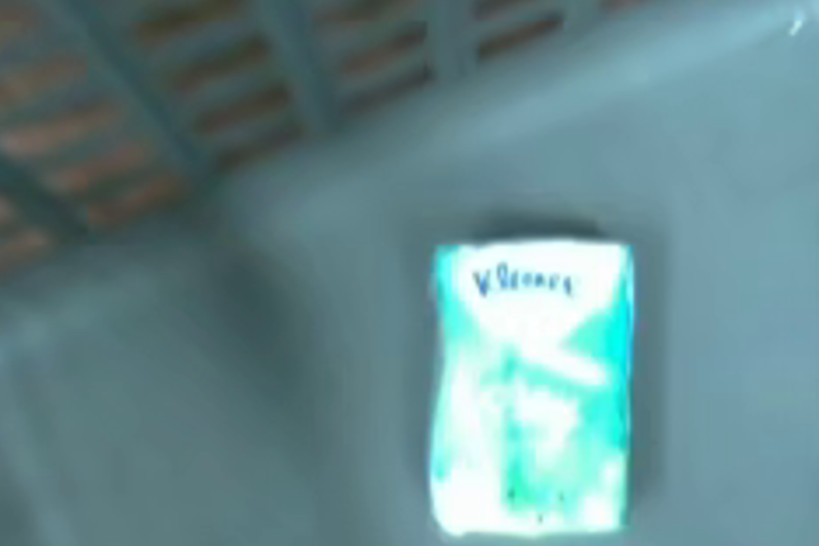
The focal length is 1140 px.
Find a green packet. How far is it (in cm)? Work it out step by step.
Location: (530, 292)
Opposite edges: (529, 535), (534, 244)
Apparent size = sqrt((534 - 529)^2 + (535 - 244)^2) = 291 px
Physical size ≈ 7.4 cm
Depth = focal length * physical size / apparent size = 1140 * 7.4 / 291 = 29.0 cm
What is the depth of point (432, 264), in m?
0.316
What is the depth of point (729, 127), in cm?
32.2
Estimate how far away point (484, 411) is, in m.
0.291
